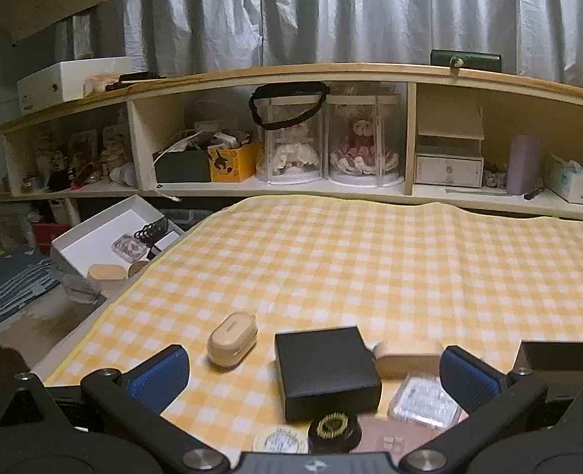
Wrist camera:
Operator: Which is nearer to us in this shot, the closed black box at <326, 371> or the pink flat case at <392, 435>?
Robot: The pink flat case is closer to the camera.
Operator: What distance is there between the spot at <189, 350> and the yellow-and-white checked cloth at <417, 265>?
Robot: About 380mm, straight-line.
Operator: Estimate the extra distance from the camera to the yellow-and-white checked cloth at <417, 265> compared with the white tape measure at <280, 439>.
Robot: Roughly 283mm farther from the camera.
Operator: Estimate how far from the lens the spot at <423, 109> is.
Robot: It's roughly 829mm from the lens.
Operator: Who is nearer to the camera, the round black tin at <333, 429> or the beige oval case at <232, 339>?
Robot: The round black tin, it seems.
